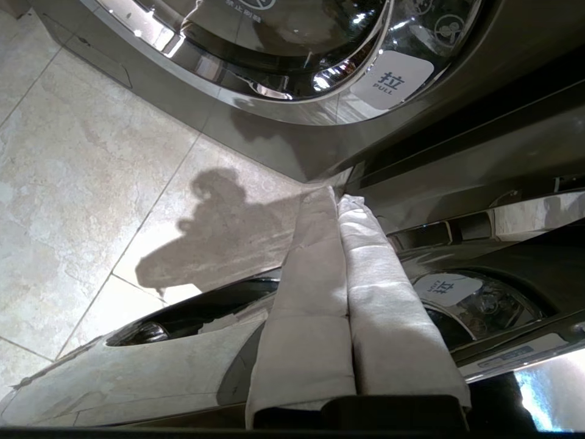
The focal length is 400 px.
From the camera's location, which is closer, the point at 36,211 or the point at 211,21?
the point at 211,21

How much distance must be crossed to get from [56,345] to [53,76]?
1.910 feet

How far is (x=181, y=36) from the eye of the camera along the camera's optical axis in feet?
1.719

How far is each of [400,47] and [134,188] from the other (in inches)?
28.14

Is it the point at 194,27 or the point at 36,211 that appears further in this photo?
the point at 36,211

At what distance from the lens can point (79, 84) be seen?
2.930ft

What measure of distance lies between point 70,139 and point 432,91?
784 mm

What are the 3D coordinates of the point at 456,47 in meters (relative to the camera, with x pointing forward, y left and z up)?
(0.329, -0.136, 0.143)

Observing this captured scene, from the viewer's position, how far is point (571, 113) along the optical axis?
381mm

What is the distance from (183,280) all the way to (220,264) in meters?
0.089

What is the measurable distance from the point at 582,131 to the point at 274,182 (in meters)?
0.665

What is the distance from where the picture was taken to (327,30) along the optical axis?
1.356 feet

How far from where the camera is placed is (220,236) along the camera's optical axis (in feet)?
3.042

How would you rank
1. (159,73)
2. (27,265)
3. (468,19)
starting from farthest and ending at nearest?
(27,265) > (159,73) > (468,19)

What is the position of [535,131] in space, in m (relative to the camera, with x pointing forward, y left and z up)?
(0.425, -0.264, 0.096)

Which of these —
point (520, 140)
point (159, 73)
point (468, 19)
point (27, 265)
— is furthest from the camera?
point (27, 265)

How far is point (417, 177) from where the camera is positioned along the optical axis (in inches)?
25.41

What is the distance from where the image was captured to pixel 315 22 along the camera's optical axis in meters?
0.409

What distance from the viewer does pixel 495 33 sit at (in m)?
0.314

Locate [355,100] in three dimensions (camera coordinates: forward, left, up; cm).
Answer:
(43.4, -6.9, 12.9)

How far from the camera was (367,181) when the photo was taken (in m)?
0.800

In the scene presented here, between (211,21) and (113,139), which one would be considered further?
(113,139)

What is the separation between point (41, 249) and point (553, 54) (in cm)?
93.3
